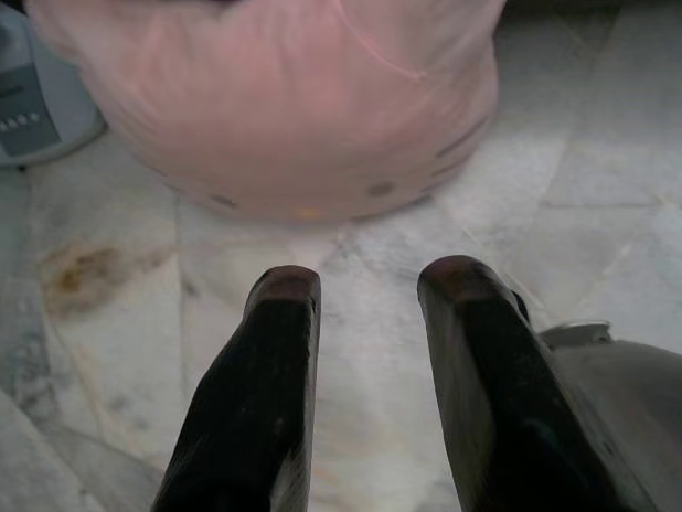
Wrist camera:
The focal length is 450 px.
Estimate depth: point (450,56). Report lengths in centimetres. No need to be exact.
37 centimetres, roughly.
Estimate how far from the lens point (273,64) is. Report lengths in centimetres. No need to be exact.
It's roughly 36 centimetres from the lens.
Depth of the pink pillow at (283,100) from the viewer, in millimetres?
381 millimetres from the camera.
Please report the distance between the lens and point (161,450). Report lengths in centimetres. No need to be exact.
The camera is 69 centimetres from point (161,450).
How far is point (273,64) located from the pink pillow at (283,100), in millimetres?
Roughly 30 millimetres in a straight line.
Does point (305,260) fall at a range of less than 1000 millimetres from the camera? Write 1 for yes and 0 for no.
1
